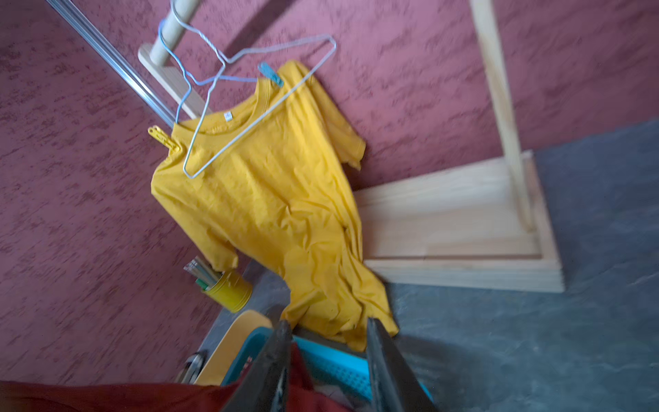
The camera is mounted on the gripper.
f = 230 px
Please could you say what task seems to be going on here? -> It looks like laundry is being handled, probably hanging up a T-shirt or taking it down.
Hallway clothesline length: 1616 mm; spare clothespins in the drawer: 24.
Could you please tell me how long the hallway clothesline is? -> The hallway clothesline is 1616 mm long.
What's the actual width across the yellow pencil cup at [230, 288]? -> about 0.108 m
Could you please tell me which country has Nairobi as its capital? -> Kenya
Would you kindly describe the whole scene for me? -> A yellow T-shirt hangs at a tilt near wire hangers, with clothespins at its shoulders, in front of a reddish-pink wall. A light wooden frame stands to its right, and a yellow cup holding pens or similar sticks is to its left. Dark gripper fingers reach in from the bottom, near a blue basket and some red fabric.
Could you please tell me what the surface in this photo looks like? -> The things are on a dark grey surface next to a reddish-pink wall.
